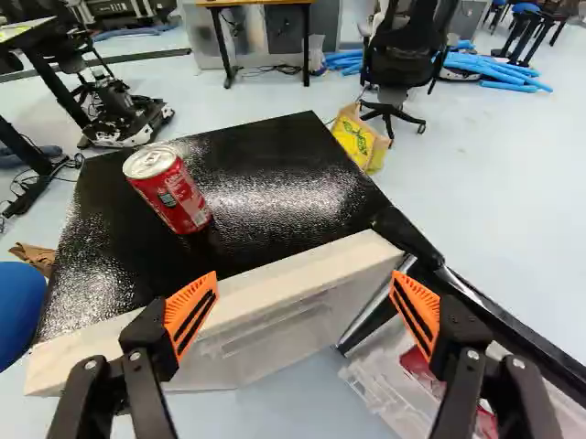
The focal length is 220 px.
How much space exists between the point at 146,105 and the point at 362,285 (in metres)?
2.375

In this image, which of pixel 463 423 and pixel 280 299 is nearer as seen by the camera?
pixel 463 423

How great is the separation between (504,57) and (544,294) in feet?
10.236

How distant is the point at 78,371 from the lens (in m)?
0.096

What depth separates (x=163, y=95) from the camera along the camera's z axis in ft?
7.542

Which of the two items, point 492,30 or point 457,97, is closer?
point 457,97

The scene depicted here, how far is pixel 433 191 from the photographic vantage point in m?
1.457

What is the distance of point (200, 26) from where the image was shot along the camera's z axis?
234.3 centimetres

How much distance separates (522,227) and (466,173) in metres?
0.496

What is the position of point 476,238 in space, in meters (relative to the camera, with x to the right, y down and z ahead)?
(0.997, 0.053, 1.243)

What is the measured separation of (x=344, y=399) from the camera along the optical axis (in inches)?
32.12

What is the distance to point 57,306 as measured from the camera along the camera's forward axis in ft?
0.817

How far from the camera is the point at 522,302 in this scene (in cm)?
103.3

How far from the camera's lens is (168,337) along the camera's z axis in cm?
11.8

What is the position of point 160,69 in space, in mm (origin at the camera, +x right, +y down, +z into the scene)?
(-1800, -2041, 2744)

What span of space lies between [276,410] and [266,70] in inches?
125.10

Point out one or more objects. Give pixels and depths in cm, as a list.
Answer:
- can (171, 190): 24.0 cm

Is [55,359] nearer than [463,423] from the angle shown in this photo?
No
